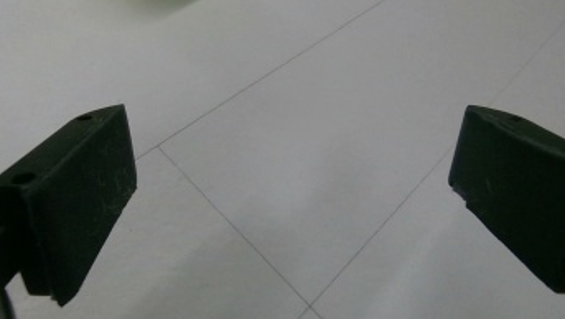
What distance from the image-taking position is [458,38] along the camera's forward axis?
0.218 meters

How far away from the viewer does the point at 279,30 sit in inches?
8.15

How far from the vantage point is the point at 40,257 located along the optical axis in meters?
0.062

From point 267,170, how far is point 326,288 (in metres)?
0.053

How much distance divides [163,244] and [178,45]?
0.370ft

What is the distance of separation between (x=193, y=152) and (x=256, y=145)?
1.09 inches

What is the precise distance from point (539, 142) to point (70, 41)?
0.211m

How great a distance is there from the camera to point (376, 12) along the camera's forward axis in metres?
0.226

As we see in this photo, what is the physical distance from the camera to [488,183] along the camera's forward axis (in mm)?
85

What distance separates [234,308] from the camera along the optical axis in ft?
0.401

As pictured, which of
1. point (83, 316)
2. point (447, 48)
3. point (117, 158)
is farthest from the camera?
point (447, 48)

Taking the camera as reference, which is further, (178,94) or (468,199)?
(178,94)

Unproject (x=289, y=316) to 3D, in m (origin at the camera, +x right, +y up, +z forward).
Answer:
(0.002, -0.054, 0.123)

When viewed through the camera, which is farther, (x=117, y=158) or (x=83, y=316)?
(x=83, y=316)

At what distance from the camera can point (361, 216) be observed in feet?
0.479

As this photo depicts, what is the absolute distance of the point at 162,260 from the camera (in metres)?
0.128

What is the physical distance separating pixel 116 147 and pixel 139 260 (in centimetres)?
5.8

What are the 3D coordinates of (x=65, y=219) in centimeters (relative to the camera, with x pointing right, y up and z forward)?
(-4.1, -1.1, 6.6)

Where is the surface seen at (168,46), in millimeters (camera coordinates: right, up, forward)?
(-62, 62, 191)

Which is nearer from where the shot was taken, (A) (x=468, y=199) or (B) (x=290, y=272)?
(A) (x=468, y=199)

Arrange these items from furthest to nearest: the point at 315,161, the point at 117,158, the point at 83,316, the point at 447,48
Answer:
1. the point at 447,48
2. the point at 315,161
3. the point at 83,316
4. the point at 117,158

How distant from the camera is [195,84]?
0.581 feet

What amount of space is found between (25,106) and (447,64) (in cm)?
21.9
